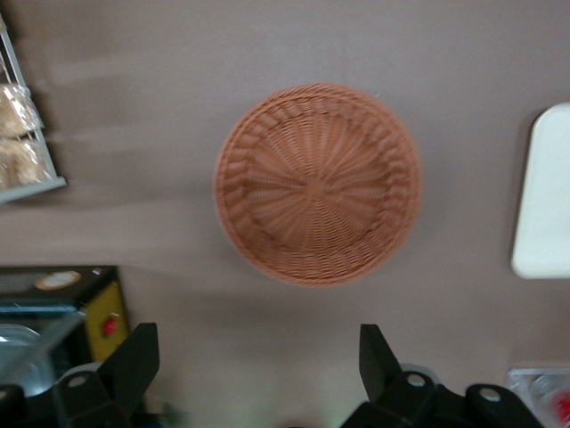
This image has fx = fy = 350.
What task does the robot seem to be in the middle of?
Unclear; the gripper is hovering over a table
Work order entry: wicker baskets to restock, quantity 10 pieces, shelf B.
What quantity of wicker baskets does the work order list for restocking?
The work order lists 10 pieces.
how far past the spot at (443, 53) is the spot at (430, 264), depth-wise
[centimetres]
9.2 cm
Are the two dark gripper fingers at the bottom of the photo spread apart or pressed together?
Spread apart
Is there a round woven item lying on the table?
Yes, a round woven item is lying on the table.
